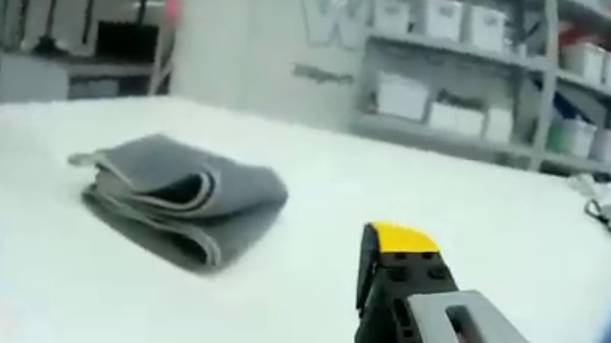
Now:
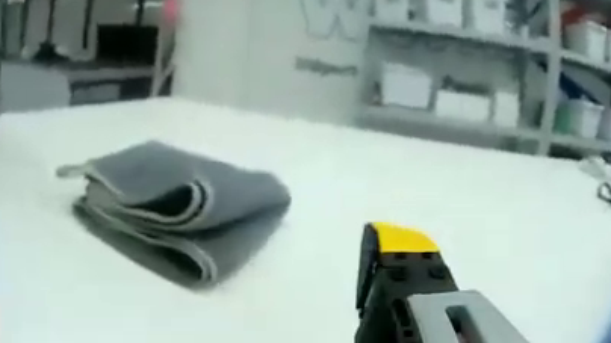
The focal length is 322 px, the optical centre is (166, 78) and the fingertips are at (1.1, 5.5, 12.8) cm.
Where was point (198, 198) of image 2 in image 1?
[207, 187]
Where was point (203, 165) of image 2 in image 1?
[207, 158]
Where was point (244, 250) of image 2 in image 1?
[243, 240]
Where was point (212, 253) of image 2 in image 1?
[218, 240]
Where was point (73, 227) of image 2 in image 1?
[81, 213]
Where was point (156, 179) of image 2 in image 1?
[166, 168]
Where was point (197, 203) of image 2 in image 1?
[205, 191]
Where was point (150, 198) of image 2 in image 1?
[160, 186]
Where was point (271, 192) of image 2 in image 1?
[270, 187]
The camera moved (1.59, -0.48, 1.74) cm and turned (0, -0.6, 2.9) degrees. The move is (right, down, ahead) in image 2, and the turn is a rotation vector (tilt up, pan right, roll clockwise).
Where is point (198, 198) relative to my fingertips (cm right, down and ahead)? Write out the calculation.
Match in image 1: (207, 187)
Lens distortion: small
With the camera's turn undone = (207, 187) rotated by (0, 0.6, -2.9) degrees = (216, 185)
Shift in x = 216 − 198 = 18 px
Pixels from centre = 216 − 166 = 50 px
Depth = (focal length × move right − pixels from centre × move ahead) / shift = (322 × 1.59 − 50 × 1.74) / 18 = (511.98 − 87) / 18 = 424.98 / 18 = 23.6 cm
Right of the camera ≈ 2.5 cm
Down from the camera ≈ 9.3 cm
From the fingertips = (right, down, depth) − fingertips = (2.5, 9.3, 23.6) − (1.1, 5.5, 12.8) = (1.4, 3.8, 10.8) cm
Between the fingers? no
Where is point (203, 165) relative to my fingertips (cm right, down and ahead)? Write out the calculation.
Match in image 1: (207, 158)
Lens distortion: too large to triangulate
Estimated depth ≈ 34.9 cm
Right of the camera ≈ 4.1 cm
Down from the camera ≈ 9.7 cm
From the fingertips = (right, down, depth) − fingertips = (4.1, 9.7, 34.9) − (1.1, 5.5, 12.8) = (3.0, 4.2, 22.1) cm
Between the fingers? no
